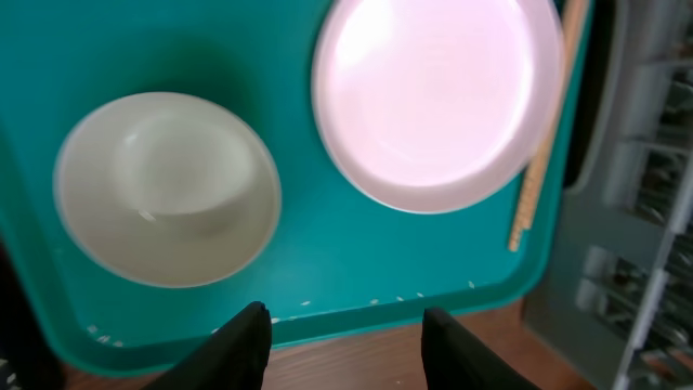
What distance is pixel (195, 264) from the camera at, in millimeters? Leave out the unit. 234
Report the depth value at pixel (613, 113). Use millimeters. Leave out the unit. 256
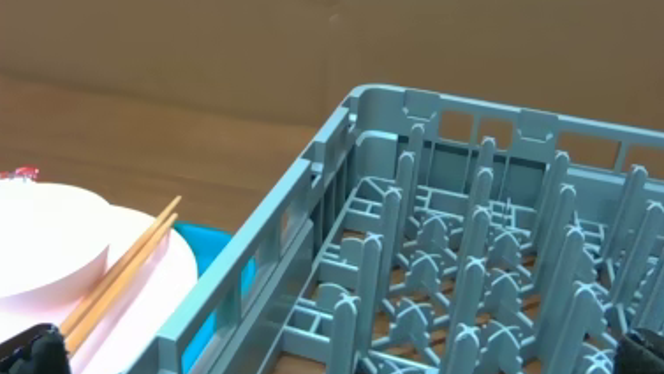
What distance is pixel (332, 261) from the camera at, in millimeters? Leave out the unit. 395
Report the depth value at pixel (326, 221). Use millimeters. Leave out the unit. 412
